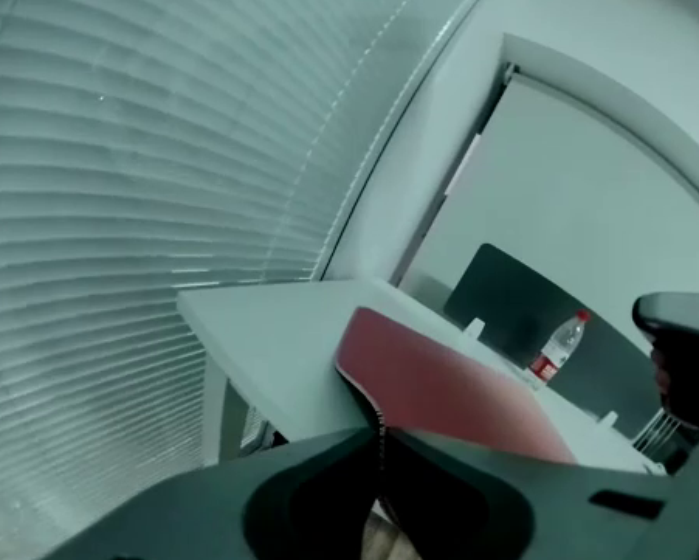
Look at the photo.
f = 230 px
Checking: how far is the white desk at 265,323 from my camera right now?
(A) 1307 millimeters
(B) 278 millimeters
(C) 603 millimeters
B
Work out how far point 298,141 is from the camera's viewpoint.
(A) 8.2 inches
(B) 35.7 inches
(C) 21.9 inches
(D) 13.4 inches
D
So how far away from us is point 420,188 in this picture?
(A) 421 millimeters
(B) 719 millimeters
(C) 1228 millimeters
B
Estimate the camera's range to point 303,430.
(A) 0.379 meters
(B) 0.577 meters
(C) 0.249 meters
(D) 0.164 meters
D
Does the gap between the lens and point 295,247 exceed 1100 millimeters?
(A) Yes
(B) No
B
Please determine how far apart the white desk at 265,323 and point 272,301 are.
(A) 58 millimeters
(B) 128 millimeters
A
